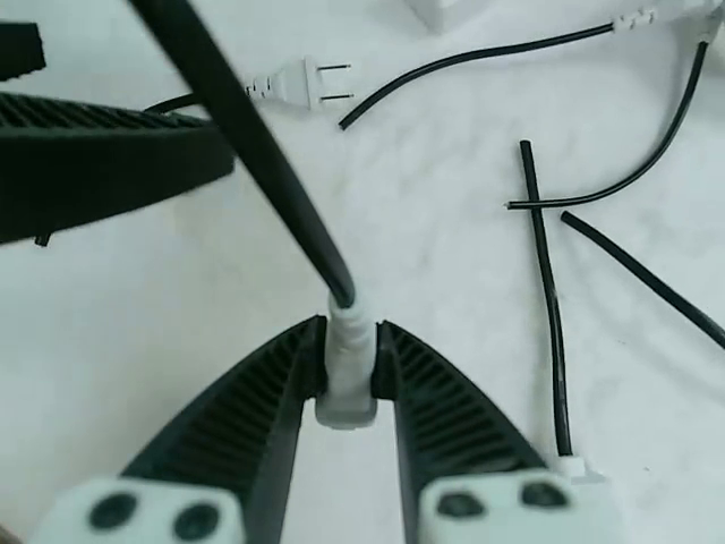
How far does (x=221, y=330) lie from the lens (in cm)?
22.1

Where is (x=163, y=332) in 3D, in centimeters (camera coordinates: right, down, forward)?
(-9.0, 2.6, 22.2)

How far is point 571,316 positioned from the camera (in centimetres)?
21.4

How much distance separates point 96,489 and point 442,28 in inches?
9.23

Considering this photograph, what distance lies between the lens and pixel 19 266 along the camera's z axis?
0.750 ft

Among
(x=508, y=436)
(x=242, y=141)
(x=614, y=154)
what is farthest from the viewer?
(x=614, y=154)

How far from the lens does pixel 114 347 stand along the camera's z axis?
221 millimetres

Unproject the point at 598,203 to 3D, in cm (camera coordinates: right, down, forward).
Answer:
(9.8, -3.0, 22.4)

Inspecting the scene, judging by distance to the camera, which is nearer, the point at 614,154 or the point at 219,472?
the point at 219,472

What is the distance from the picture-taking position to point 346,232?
22.7cm

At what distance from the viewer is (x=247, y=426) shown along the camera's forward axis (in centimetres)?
9.3

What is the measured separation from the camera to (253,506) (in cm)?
7.8

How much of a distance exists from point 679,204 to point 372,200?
0.13 m

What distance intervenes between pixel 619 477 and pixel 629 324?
60mm

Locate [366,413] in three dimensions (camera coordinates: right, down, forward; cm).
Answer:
(-0.2, 3.5, 12.8)

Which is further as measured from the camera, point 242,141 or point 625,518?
point 625,518

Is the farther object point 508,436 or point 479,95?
point 479,95

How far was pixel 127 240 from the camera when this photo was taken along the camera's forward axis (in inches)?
9.02

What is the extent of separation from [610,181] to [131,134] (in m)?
0.20

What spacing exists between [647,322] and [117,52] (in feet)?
0.88

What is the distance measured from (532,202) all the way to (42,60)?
0.607 ft

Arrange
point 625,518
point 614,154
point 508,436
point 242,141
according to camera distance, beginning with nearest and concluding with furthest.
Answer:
point 242,141 → point 508,436 → point 625,518 → point 614,154

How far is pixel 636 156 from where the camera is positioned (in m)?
0.23
